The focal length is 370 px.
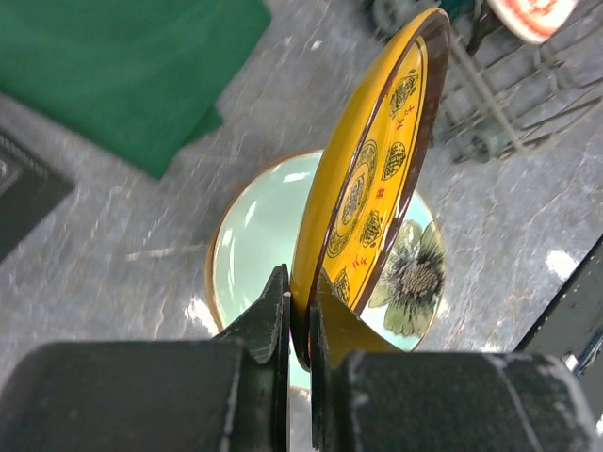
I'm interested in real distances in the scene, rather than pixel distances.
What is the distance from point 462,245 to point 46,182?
0.357 metres

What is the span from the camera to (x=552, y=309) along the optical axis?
381mm

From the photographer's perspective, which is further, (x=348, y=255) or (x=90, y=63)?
(x=90, y=63)

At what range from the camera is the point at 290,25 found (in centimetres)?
34.1

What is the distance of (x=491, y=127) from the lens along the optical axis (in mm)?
273

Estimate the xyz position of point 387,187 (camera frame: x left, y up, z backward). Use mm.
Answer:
(-47, 23, -215)

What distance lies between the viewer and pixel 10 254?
0.955 ft

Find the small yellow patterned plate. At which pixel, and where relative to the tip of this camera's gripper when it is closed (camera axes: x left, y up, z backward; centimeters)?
[373, 178], offset (-3.7, 4.4, -4.6)

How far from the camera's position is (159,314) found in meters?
0.310

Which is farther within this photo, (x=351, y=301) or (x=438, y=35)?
(x=351, y=301)

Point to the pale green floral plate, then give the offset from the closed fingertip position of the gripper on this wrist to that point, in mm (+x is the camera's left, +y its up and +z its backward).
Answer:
[254, 246], offset (41, 3, -154)

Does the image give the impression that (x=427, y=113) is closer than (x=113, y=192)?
Yes

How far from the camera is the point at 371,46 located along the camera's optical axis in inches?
13.95

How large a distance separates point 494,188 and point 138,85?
1.126ft

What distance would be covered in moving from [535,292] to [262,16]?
0.378 metres

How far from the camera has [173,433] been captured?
0.030 m

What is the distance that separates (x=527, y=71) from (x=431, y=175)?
161 millimetres

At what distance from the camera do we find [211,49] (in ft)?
1.013

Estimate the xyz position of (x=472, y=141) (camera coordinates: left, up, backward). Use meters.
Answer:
(-0.129, 0.067, -0.286)
